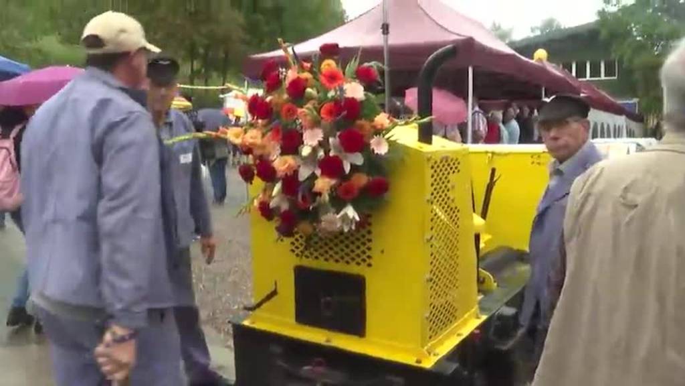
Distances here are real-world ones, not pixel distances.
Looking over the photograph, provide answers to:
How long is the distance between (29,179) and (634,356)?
2.10 meters

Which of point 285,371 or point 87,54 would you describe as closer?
point 87,54

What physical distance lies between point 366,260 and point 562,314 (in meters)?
1.25

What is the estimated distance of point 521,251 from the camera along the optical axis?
4.98 metres

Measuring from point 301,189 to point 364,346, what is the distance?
69cm

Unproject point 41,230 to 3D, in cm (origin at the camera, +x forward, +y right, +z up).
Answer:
(288, -103, -13)

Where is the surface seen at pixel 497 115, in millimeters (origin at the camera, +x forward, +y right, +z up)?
(13391, 2458, 1226)

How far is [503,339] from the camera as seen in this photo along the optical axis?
3.79 metres

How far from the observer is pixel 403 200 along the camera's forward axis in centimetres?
321

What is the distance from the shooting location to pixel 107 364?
2.69 meters

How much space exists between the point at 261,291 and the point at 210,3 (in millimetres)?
23232

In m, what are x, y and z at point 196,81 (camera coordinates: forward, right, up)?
(27.31, -4.73, 3.61)

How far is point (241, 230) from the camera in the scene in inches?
417

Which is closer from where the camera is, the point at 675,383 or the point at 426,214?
the point at 675,383

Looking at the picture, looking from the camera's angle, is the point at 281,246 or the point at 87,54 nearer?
the point at 87,54

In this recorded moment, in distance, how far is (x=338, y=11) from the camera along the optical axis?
104ft

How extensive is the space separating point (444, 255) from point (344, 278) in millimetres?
414

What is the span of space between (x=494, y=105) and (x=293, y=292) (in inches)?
451

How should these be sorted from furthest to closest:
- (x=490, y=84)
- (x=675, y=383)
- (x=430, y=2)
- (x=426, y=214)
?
(x=490, y=84) → (x=430, y=2) → (x=426, y=214) → (x=675, y=383)

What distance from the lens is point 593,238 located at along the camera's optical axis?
209cm

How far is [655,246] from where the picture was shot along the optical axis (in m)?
1.96

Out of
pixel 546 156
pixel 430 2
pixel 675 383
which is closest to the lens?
pixel 675 383

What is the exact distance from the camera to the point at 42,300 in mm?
2871
